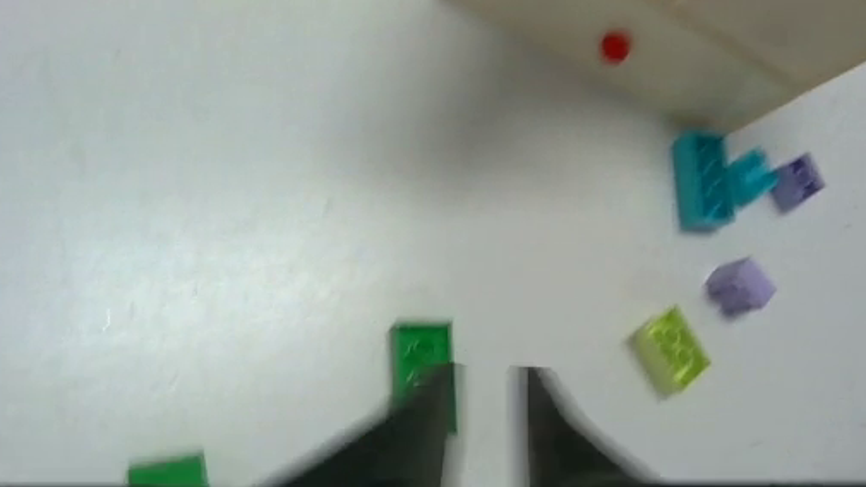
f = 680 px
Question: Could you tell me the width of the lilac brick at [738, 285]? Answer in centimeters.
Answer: Approximately 3.6 cm

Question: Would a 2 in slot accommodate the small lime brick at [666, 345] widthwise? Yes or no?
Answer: Yes

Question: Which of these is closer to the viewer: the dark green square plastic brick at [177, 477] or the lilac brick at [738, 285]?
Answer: The dark green square plastic brick

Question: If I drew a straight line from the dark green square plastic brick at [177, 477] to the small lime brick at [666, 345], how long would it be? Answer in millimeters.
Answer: Approximately 282 mm

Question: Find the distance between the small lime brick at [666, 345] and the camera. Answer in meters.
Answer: Approximately 0.424 m

